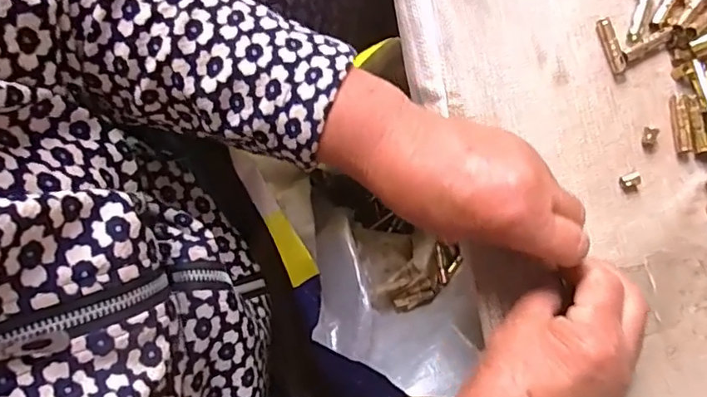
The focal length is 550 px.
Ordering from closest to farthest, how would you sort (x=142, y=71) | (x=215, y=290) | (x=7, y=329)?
(x=7, y=329) → (x=142, y=71) → (x=215, y=290)

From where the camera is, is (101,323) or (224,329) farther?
(224,329)

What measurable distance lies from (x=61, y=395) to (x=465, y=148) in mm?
209

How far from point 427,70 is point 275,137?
0.409 ft

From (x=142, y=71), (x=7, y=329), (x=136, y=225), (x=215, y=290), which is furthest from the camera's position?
(x=215, y=290)

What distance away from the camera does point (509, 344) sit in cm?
27.9

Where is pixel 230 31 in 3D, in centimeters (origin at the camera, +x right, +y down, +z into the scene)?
(-6.4, -8.8, 28.9)

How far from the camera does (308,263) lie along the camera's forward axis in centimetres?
37.1

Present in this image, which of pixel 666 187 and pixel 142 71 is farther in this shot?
pixel 666 187

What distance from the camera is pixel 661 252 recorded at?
0.330m

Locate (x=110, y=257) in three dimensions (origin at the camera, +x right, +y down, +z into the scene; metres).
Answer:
(-0.105, 0.025, 0.249)

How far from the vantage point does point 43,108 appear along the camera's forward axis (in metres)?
0.277

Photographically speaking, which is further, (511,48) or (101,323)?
(511,48)

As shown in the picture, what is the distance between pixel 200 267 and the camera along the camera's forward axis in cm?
32.4

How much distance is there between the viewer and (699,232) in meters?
0.331

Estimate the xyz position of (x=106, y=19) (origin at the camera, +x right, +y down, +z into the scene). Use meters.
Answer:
(-0.123, -0.091, 0.282)

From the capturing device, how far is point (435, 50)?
36.0 cm

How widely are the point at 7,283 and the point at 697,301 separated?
362 millimetres

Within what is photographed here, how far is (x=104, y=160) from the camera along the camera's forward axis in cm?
29.8

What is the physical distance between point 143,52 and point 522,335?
0.798 ft

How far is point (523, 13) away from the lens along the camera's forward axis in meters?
0.362

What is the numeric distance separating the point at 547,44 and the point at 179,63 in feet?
0.776

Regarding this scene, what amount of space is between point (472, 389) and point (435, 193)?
10.1cm
